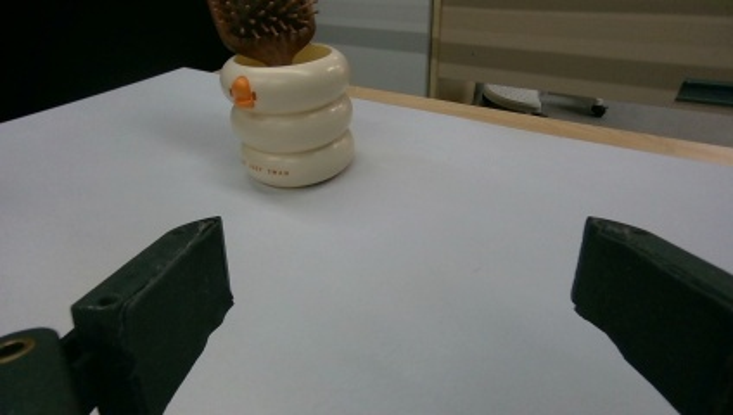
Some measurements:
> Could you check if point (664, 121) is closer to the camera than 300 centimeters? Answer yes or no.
Yes
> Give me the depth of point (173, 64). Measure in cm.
~110.4 centimeters
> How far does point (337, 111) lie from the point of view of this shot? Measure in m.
~0.300 meters
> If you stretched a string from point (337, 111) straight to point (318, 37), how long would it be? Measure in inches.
~60.7 inches
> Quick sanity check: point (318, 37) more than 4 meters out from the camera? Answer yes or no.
No
